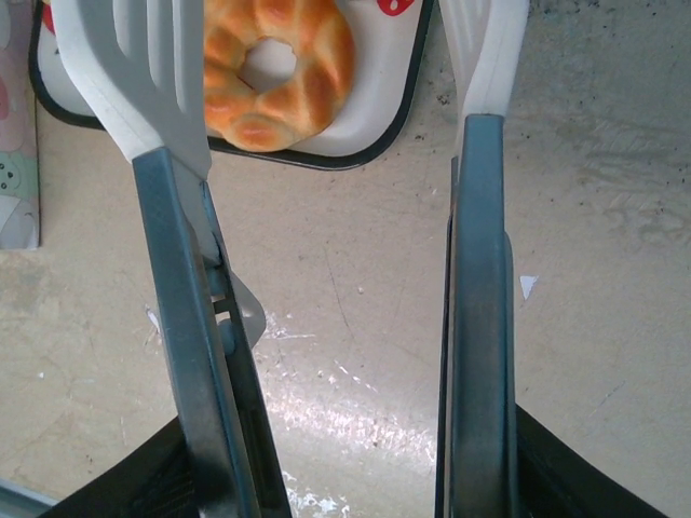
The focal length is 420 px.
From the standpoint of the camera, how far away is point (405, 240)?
25.8cm

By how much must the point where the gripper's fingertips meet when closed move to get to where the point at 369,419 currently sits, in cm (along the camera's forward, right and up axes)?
(17.0, 1.4, -7.0)

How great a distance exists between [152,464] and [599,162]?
0.26 m

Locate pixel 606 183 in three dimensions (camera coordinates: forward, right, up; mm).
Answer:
(234, 145, 40)

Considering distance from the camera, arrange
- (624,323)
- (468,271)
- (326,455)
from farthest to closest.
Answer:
(326,455) > (624,323) > (468,271)

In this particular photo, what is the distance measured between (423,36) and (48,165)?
280mm

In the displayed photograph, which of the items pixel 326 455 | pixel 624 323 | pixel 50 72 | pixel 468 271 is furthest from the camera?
pixel 50 72

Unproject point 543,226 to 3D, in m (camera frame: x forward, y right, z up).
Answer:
(0.241, 0.113, 0.017)

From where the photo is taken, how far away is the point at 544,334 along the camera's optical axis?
0.24 metres

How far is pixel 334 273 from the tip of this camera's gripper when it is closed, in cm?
17.4

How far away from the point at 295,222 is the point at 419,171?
0.08 meters

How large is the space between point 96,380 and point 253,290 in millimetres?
142

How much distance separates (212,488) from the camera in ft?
0.23

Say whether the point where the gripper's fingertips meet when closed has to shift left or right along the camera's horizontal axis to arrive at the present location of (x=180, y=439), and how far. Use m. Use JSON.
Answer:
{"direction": "left", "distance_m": 0.030}

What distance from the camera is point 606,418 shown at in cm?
23.8

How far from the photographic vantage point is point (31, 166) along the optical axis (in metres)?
0.31

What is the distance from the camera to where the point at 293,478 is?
27.8 cm

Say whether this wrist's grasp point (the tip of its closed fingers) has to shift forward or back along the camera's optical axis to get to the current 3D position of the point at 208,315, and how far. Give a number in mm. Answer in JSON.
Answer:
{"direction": "back", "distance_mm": 21}

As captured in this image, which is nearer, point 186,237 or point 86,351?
point 186,237

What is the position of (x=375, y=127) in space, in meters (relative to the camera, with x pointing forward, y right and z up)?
(0.253, 0.018, 0.077)

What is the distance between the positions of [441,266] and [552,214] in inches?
2.72

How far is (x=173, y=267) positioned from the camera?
78 mm

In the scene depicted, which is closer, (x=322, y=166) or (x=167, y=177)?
(x=167, y=177)

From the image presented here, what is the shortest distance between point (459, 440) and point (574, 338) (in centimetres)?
20.7

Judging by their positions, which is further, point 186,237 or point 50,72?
point 50,72

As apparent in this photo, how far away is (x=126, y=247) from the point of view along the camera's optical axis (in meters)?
0.30

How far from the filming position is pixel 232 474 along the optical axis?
69 millimetres
